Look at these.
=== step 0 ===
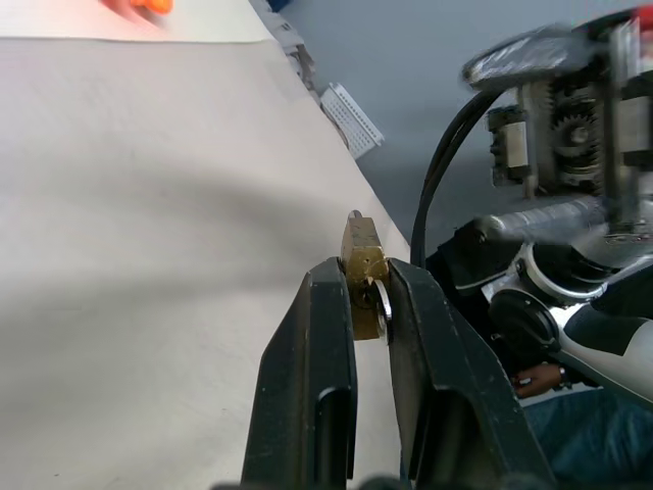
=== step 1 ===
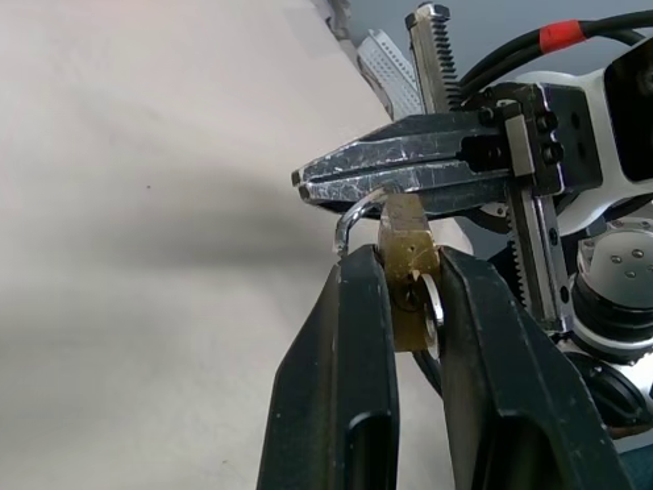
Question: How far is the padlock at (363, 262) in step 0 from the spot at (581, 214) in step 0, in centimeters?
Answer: 9.6 cm.

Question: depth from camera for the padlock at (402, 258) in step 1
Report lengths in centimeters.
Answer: 9.4 cm.

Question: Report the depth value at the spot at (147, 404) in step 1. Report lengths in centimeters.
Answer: 19.8 cm.

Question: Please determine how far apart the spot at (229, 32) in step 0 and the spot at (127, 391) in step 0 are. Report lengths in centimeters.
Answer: 42.2 cm.

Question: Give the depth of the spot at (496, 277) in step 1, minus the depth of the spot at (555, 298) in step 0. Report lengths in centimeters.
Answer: -25.7 cm.

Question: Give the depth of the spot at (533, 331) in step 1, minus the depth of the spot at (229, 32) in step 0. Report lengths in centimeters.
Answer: -38.6 cm.

